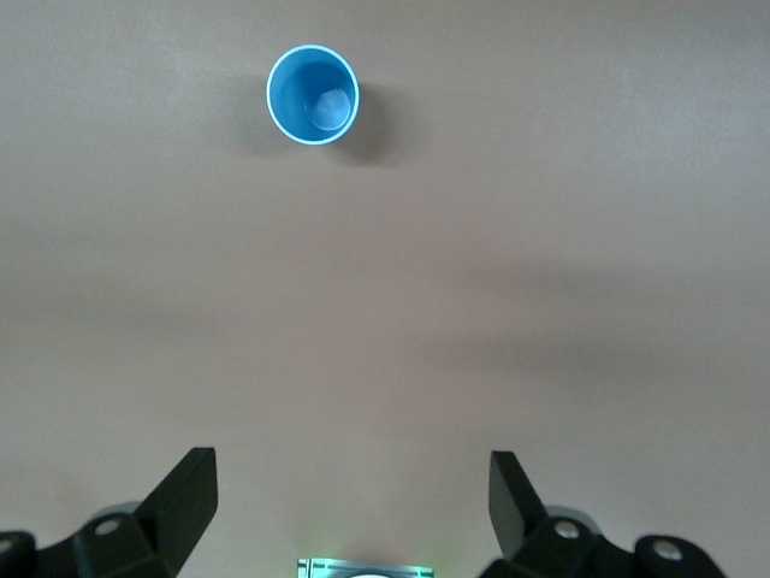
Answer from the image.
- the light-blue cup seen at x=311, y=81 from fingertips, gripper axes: left by 6.4 centimetres, up by 23.4 centimetres, forward by 33.3 centimetres
